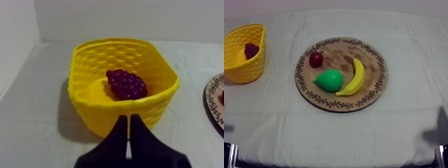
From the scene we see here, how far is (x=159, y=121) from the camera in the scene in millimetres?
358

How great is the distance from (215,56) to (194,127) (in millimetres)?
389

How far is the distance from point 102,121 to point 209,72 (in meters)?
0.41

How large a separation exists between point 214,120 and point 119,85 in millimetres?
238

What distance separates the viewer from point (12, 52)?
1.644 ft

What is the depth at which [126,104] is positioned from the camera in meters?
0.25

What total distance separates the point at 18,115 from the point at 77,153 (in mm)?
194

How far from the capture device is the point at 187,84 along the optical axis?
1.478ft

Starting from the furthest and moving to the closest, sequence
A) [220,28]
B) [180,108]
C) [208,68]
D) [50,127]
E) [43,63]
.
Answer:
[220,28]
[43,63]
[208,68]
[180,108]
[50,127]

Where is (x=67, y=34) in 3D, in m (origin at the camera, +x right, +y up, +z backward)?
(-0.187, 0.206, -0.687)

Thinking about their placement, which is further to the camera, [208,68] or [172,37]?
[172,37]

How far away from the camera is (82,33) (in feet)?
2.24

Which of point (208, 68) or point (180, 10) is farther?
point (180, 10)

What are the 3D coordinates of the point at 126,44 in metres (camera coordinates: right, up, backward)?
(0.037, 0.102, -0.437)

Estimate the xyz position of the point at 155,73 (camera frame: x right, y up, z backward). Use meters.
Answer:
(0.098, 0.024, -0.379)

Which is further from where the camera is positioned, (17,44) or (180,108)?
(17,44)

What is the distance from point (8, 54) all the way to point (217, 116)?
2.026 ft

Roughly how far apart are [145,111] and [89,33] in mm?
507

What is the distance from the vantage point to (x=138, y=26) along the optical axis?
2.154 ft

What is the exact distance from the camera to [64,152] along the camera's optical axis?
304mm

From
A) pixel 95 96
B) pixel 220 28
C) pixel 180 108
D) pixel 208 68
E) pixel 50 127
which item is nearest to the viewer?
pixel 50 127

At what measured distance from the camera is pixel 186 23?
0.63 m

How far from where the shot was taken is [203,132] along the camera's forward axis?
0.32 meters
